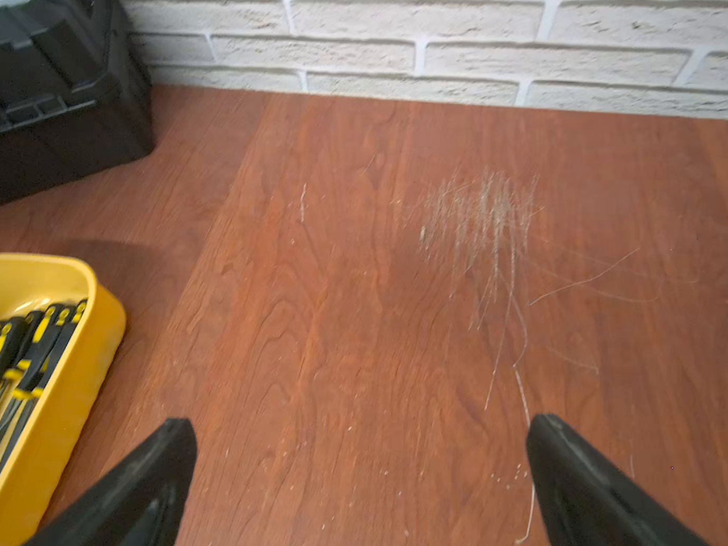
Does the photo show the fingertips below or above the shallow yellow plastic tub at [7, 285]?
below
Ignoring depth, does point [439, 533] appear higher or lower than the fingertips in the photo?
lower
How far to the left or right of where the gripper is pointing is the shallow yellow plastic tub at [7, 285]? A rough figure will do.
36 cm left
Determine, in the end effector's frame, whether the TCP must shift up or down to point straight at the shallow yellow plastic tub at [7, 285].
down
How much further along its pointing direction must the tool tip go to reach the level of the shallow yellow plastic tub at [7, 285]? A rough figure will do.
23 cm
